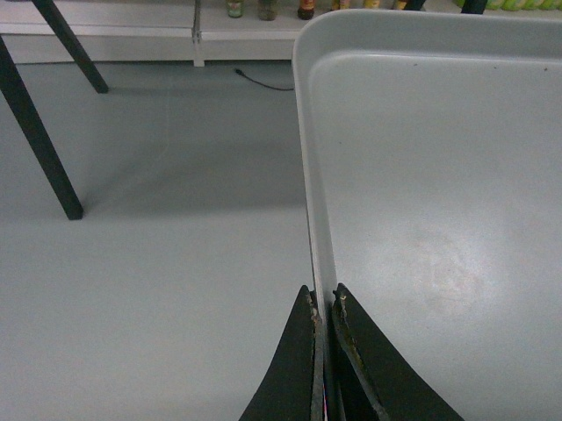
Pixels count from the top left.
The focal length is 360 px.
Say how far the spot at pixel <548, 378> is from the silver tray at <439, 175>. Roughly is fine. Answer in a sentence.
A straight line from the spot at pixel <548, 378> to the silver tray at <439, 175> would be 3 inches long.
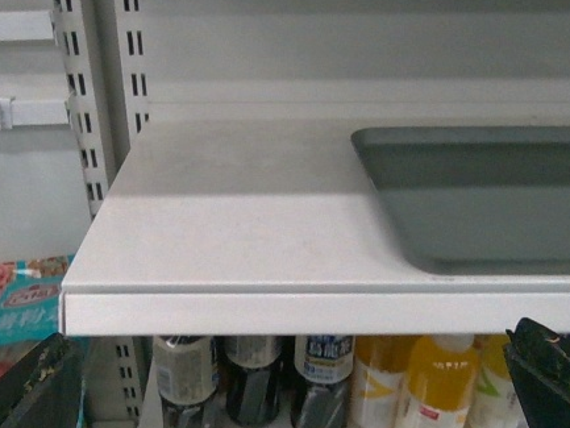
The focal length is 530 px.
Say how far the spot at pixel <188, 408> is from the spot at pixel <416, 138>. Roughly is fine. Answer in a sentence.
A straight line from the spot at pixel <188, 408> to the spot at pixel <416, 138> would be 14 inches long.
